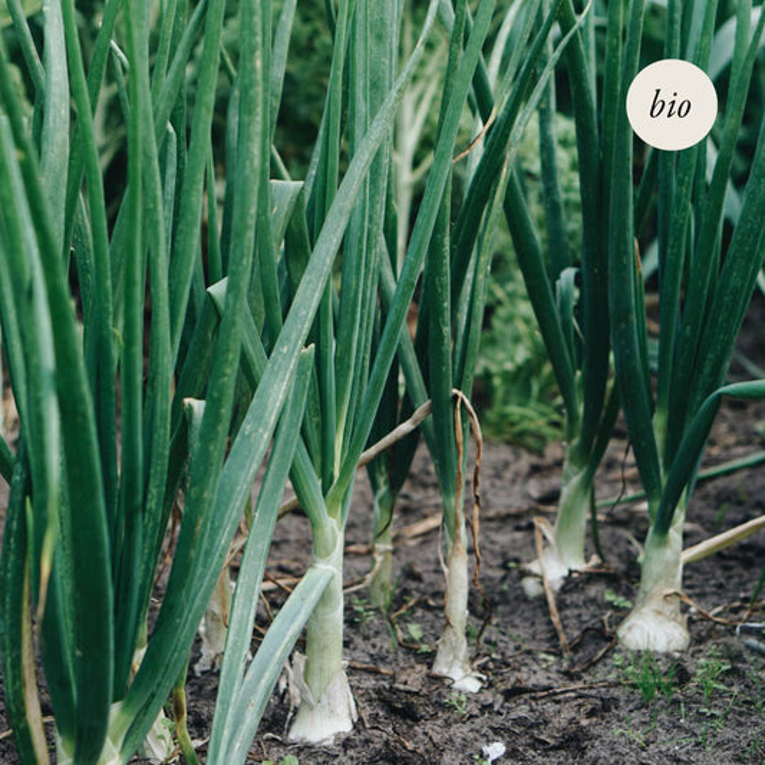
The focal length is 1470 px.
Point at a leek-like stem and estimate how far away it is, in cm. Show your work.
Pixel: (325, 652)
Edges: (322, 741), (330, 520)
Size in pixels = √((330 - 322)² + (741 - 520)²) = 221 px
Actual size ≈ 13.0 cm
Distance from the camera = focal length · actual size / size in pixels = 1470 · 13.0 / 221 = 86.5 cm
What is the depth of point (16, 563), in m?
0.703
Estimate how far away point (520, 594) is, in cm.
109.3
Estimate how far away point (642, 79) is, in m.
0.900
